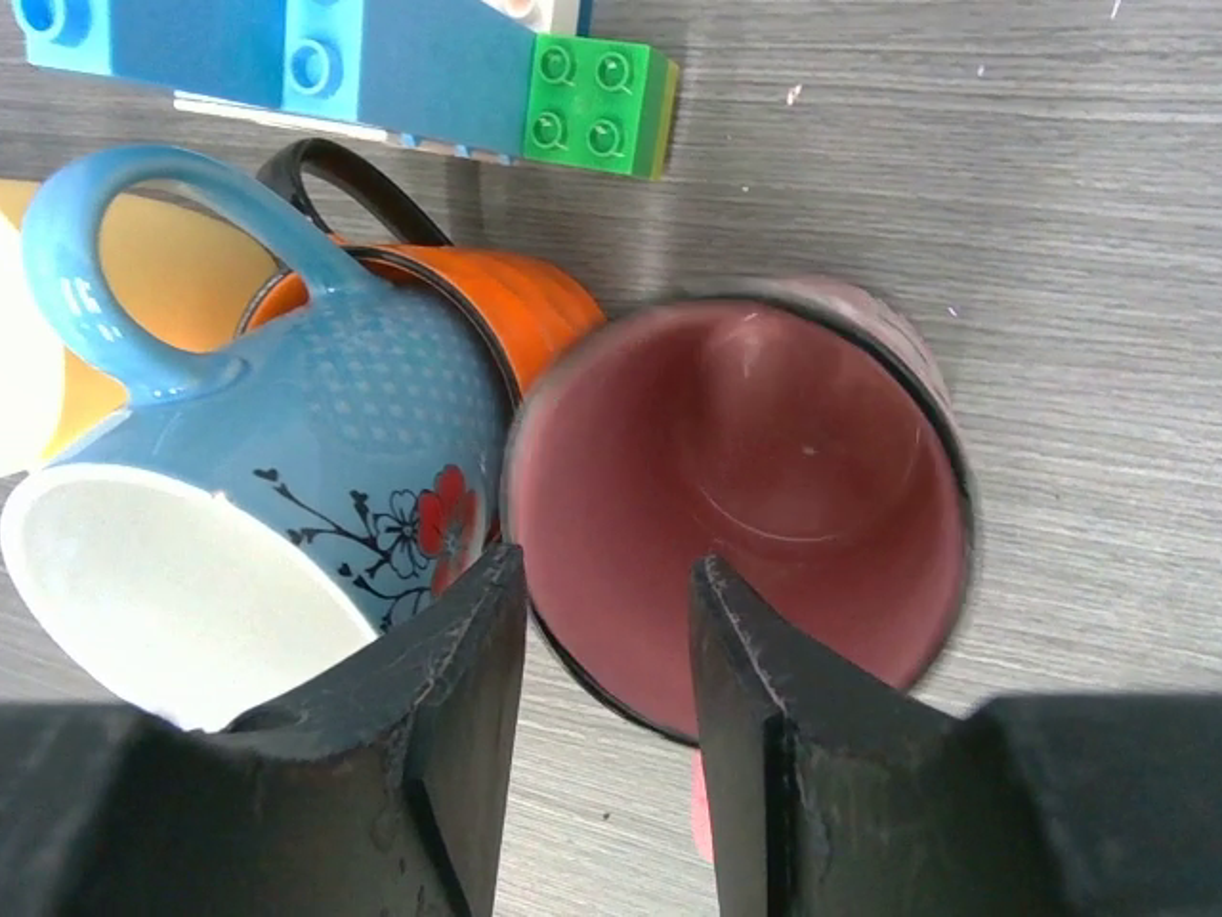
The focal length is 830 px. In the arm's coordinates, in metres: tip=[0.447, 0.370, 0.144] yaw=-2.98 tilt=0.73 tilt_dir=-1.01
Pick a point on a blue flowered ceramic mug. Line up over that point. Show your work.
Blue flowered ceramic mug: at (256, 520)
Where the gripper would land: (722, 461)
Error right in the image ≈ -0.044 m
Error up in the image ≈ 0.013 m, after correcting for the viewing angle (in raw pixels, the point is below the landing spot)
Image right, in the arm's axes = (cos(yaw), sin(yaw)) = (cos(-2.98), sin(-2.98)) = (-0.987, -0.161)
Image up, in the arm's axes = (-sin(yaw), cos(yaw)) = (0.161, -0.987)
Move = error right × image right + error up × image up = -0.044 × (-0.987, -0.161) + 0.013 × (0.161, -0.987) = (0.046, -0.006) m
Goal = tip + move = (0.447, 0.370) + (0.046, -0.006) = (0.493, 0.364) m
Distance to move = √(0.046² + (-0.006)²) = 0.046 m
Lined up already (within 0.02 m)? 0.046 ≥ 0.02, so no
